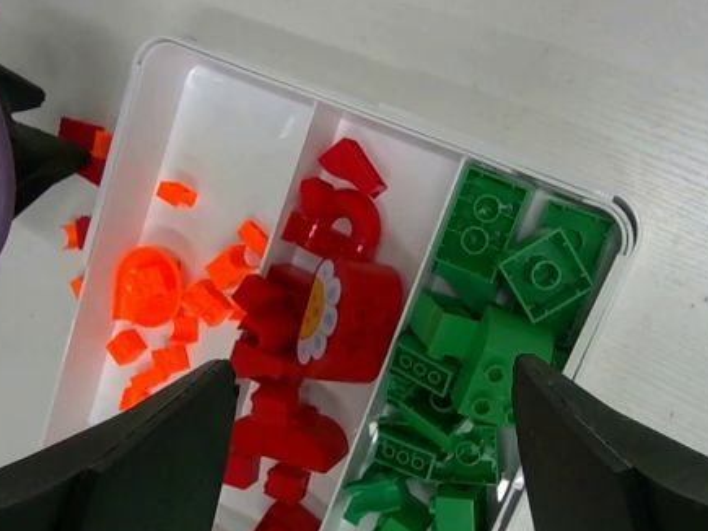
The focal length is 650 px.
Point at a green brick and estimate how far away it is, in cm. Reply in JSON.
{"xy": [546, 276], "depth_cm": 29.0}
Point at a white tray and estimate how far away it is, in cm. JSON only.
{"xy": [223, 127], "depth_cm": 36.7}
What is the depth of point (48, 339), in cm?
42.6
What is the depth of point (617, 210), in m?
0.269
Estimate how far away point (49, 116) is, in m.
0.410
